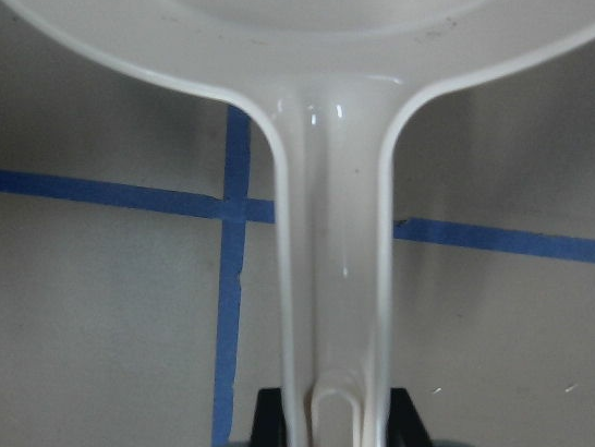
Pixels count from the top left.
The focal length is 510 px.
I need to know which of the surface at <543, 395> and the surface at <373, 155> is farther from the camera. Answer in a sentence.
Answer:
I think the surface at <543, 395>.
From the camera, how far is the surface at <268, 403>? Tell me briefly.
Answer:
About 142 mm.
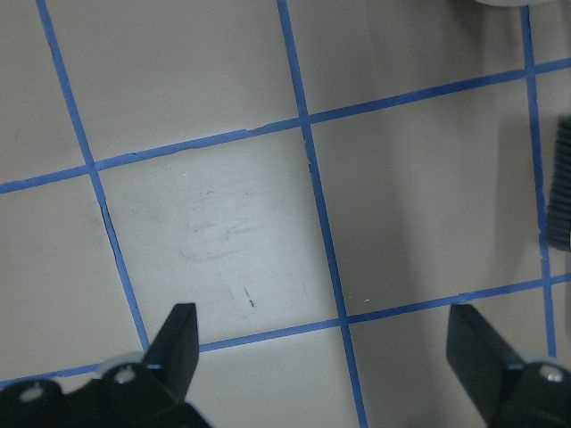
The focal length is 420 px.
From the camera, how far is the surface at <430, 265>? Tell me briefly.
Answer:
About 482 mm.
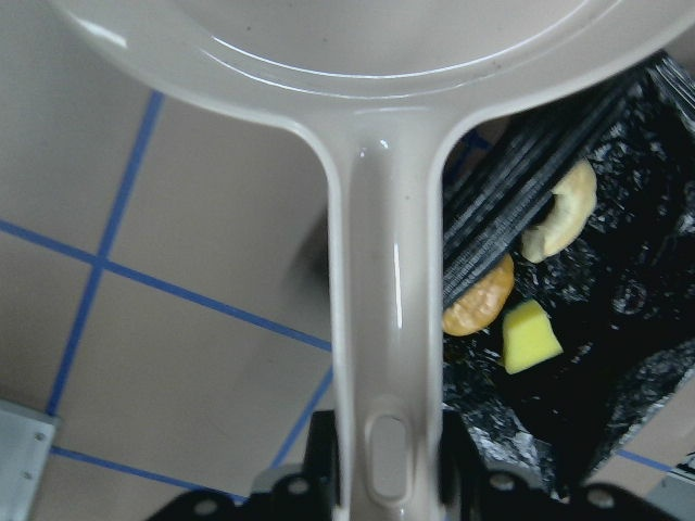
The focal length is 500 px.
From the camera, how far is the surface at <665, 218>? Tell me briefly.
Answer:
About 419 mm.
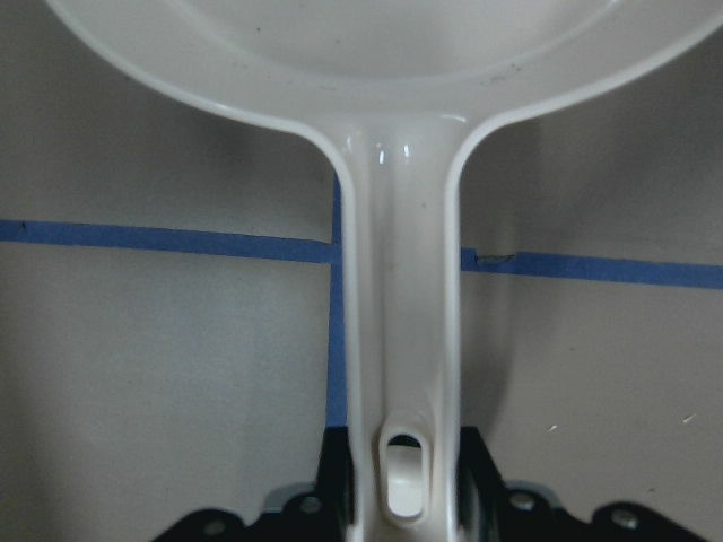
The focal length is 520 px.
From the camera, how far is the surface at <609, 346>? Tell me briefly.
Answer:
About 221 mm.
